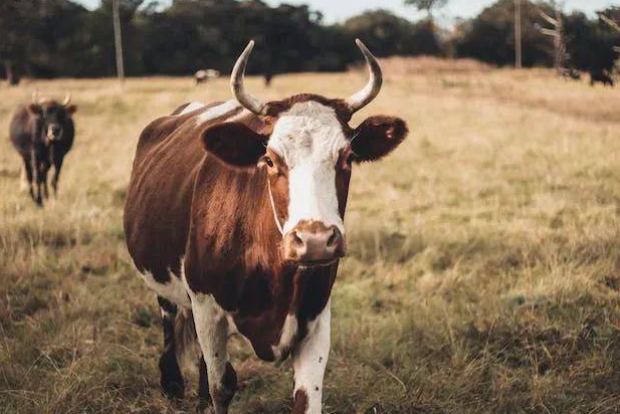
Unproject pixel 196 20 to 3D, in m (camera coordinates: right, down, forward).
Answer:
(-9.27, -15.17, 53.58)

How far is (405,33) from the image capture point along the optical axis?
60.6 metres

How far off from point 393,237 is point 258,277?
175 inches

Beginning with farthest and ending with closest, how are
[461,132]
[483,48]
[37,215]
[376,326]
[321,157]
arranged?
[483,48] > [461,132] > [37,215] > [376,326] > [321,157]

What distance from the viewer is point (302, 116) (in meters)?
2.84

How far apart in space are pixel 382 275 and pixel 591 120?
11.0 meters

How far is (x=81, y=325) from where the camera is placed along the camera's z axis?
16.2 ft

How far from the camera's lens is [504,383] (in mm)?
3986

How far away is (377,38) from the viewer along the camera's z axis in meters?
58.6

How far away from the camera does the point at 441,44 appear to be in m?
59.1

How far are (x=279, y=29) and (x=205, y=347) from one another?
53.8m

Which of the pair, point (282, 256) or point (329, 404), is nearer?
point (282, 256)

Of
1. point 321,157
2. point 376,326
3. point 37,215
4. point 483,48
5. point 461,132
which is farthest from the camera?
point 483,48

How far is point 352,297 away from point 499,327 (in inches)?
56.1

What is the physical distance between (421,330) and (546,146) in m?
8.62

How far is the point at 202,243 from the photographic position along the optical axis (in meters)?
3.25

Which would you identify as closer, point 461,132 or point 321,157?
point 321,157

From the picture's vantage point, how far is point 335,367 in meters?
4.33

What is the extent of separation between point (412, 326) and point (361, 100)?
7.89 ft

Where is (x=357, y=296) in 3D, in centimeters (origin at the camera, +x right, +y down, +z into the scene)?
(42, 81, 571)

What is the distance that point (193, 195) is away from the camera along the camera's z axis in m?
3.49

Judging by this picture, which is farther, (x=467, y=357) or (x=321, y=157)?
(x=467, y=357)

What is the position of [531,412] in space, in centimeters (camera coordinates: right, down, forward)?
(131, 122, 373)
